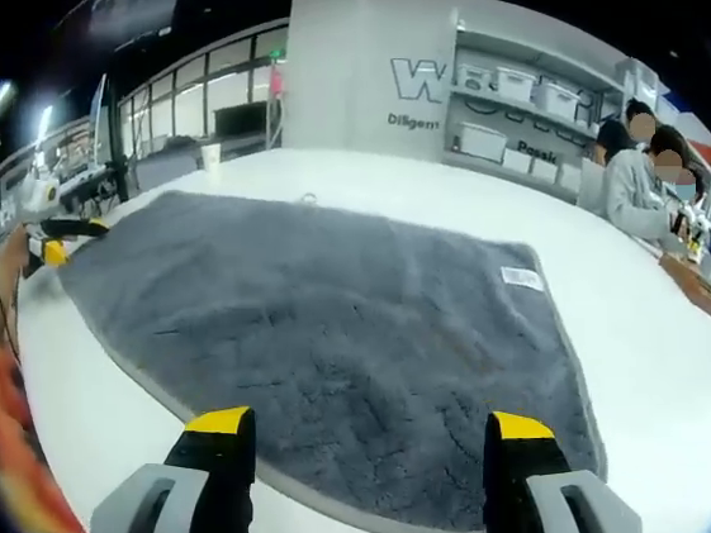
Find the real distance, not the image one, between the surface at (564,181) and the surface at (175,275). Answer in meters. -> Best guess: 2.634m.
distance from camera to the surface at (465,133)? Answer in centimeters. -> It's 192.4cm away.
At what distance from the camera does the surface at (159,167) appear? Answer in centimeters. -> About 190.5cm from the camera.
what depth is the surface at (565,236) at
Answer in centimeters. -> It's about 43.1cm away.
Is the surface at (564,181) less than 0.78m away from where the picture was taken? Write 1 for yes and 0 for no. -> 0
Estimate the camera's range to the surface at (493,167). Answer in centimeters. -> The camera is 189.1cm from the surface at (493,167).
